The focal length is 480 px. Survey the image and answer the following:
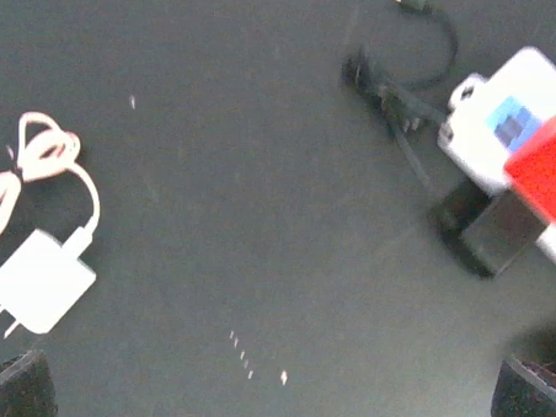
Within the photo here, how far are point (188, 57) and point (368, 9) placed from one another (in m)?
0.135

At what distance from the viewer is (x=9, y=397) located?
0.259ft

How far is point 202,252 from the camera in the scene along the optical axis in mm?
308

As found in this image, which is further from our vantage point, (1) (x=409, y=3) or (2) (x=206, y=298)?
(1) (x=409, y=3)

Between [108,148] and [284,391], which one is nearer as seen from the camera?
[284,391]

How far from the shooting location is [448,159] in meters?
0.333

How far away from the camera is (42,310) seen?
271 millimetres

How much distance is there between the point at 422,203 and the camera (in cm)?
32.4

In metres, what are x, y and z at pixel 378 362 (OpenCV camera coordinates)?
(0.062, 0.096, 0.300)

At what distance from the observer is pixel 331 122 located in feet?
1.093

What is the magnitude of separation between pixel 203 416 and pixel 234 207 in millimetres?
130

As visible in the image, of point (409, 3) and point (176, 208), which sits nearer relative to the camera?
point (176, 208)

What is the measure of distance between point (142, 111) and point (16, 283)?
0.441ft

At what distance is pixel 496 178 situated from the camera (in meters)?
0.311

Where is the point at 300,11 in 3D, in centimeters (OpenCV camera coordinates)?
(1.6, -14.1, 35.0)

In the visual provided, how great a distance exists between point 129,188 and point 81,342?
0.329 ft

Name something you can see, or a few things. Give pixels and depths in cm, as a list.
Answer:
- charger [41, 281]: 27.2 cm

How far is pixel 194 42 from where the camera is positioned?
1.115 feet
